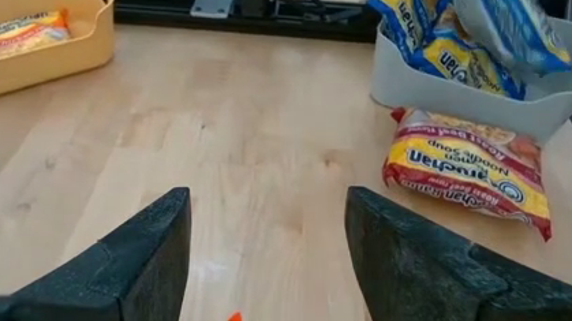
**Question:** If you want to line up with the packet @ (x=460, y=160), is it a left or a right move?
**Answer:** Right.

**Question:** what's the forward distance to the packet @ (x=460, y=160) from the fingertips along the approach axis
(in millimetres)
**Answer:** 246 mm.

